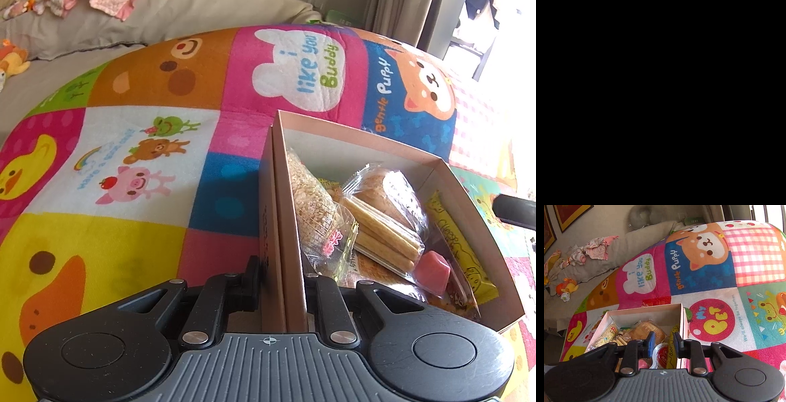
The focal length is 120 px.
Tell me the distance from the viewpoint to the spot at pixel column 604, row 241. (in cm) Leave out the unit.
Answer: 93.3
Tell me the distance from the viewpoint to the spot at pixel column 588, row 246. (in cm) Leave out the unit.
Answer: 96.7
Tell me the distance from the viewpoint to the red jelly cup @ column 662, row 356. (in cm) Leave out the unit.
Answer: 19.9
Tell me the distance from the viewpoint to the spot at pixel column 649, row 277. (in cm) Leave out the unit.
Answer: 38.3
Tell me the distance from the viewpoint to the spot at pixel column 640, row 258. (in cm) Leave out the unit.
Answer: 41.1
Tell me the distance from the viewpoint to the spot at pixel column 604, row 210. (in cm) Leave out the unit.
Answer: 92.0
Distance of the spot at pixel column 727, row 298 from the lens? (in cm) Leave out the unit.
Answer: 30.4
